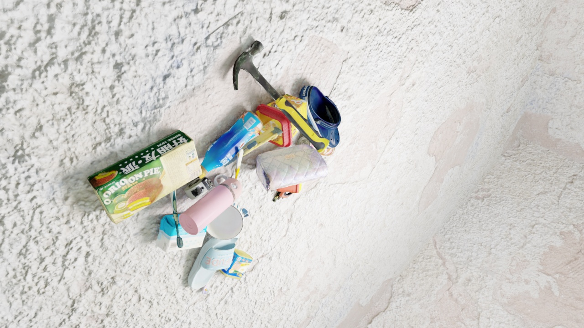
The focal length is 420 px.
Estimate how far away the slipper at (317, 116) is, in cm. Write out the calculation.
Edges: (301, 89), (339, 142)
Real size across the view ≈ 20.2 cm
Apparent size = sqrt((339 - 301)^2 + (142 - 89)^2) = 65 px
Distance = focal length * real size / apparent size = 420 * 20.2 / 65 = 130.5 cm
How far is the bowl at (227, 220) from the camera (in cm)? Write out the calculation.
Edges: (212, 237), (241, 212)
Real size across the view ≈ 11.1 cm
Apparent size = sqrt((241 - 212)^2 + (237 - 212)^2) = 38 px
Distance = focal length * real size / apparent size = 420 * 11.1 / 38 = 122.7 cm
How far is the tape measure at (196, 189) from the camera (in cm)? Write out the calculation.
Edges: (186, 194), (210, 179)
Real size across the view ≈ 7.4 cm
Apparent size = sqrt((210 - 186)^2 + (194 - 179)^2) = 28 px
Distance = focal length * real size / apparent size = 420 * 7.4 / 28 = 111.0 cm
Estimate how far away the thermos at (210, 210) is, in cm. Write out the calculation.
Edges: (182, 228), (240, 182)
Real size across the view ≈ 19.7 cm
Apparent size = sqrt((240 - 182)^2 + (228 - 182)^2) = 74 px
Distance = focal length * real size / apparent size = 420 * 19.7 / 74 = 111.8 cm
